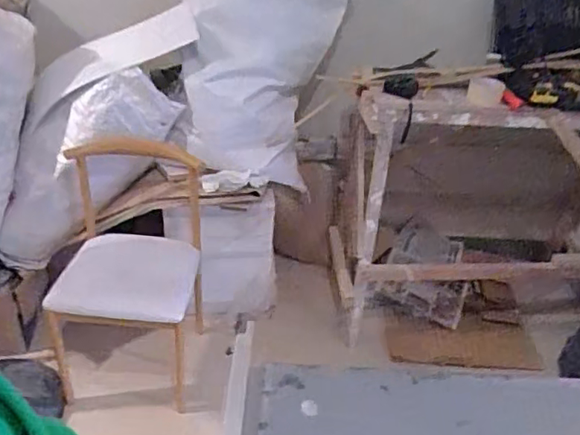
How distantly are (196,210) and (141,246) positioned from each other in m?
0.196

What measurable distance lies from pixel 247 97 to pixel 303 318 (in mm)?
904

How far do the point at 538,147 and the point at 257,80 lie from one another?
1.029 m

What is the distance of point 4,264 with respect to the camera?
1784 millimetres

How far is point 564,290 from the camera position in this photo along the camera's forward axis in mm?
2002

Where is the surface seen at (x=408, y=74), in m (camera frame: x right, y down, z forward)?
(0.335, -0.403, 1.569)

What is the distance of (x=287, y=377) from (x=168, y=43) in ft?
3.684

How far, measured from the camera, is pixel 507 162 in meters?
2.030

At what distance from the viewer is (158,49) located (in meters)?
1.601

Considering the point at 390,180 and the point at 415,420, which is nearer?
the point at 415,420

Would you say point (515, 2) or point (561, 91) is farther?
point (515, 2)

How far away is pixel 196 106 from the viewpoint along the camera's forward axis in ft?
5.456

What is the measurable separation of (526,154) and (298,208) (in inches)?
33.18

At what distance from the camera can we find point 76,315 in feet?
4.922

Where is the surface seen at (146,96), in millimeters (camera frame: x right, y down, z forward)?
(-408, -344, 1609)

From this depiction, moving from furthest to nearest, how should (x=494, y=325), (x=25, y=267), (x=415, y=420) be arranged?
(x=494, y=325) > (x=25, y=267) > (x=415, y=420)

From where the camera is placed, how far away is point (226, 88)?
1662 millimetres

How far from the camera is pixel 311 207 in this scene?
6.675 ft

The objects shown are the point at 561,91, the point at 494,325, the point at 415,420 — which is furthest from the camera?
the point at 494,325

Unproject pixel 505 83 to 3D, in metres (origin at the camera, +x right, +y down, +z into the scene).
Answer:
(0.605, -0.375, 1.545)

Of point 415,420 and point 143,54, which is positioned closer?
point 415,420

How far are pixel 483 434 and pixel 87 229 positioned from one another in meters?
1.410

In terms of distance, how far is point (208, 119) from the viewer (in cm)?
169.5
